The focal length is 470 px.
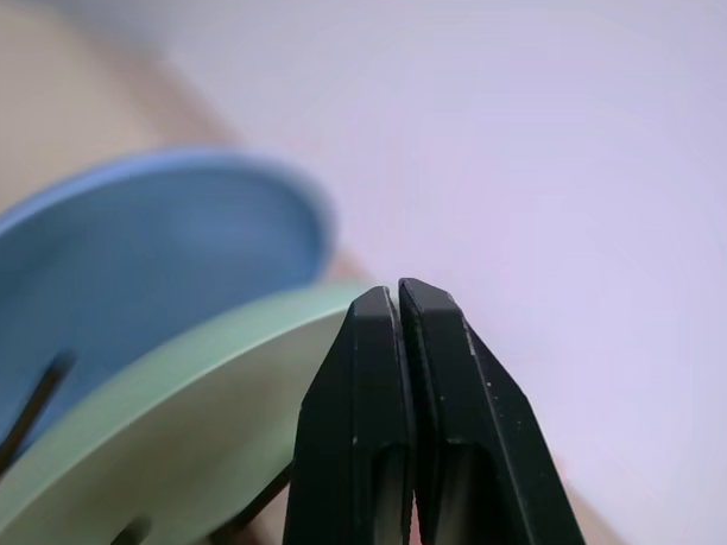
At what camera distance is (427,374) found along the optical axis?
6.8cm

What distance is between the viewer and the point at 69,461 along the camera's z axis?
0.099 meters

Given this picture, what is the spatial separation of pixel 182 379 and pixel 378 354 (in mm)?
57

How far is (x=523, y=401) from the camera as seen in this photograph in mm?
66

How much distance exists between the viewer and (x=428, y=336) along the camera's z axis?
73 millimetres

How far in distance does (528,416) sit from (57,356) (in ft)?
0.666

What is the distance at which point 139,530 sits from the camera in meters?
0.167

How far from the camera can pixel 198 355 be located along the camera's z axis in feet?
0.362

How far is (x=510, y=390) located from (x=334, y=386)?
0.082ft

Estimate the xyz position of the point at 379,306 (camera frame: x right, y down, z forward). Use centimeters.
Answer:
(0.3, 0.6, 8.0)

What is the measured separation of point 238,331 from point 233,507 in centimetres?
14.3

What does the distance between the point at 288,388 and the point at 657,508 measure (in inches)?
24.03

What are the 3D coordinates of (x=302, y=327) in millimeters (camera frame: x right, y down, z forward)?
(-16, 14, 124)

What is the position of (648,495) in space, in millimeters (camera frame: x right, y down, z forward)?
(348, 273, 577)

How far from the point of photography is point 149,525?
17.2cm

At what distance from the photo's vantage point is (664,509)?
1.876ft

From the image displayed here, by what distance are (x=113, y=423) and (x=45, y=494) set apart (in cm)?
2.1

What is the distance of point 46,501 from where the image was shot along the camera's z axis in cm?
10.2
